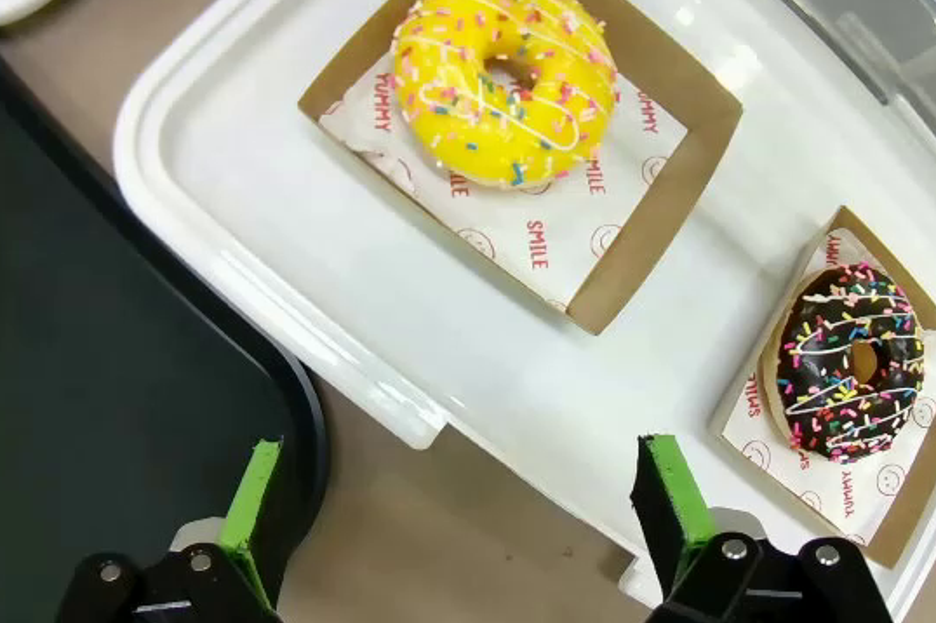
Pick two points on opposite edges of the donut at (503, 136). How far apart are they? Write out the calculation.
Real size ≈ 8.7 cm
Edge pixels: (394, 80), (613, 80)
Size in the image = 613 - 394 = 219 px
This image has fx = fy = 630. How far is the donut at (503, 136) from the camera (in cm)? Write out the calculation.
Distance = focal length · real size / size in the image = 630 · 8.7 / 219 = 25.0 cm
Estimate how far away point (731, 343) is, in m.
0.276
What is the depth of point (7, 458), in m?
0.198
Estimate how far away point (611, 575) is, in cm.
25.1
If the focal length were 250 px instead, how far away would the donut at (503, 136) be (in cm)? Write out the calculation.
Distance = focal length · real size / size in the image = 250 · 8.7 / 219 = 9.9 cm
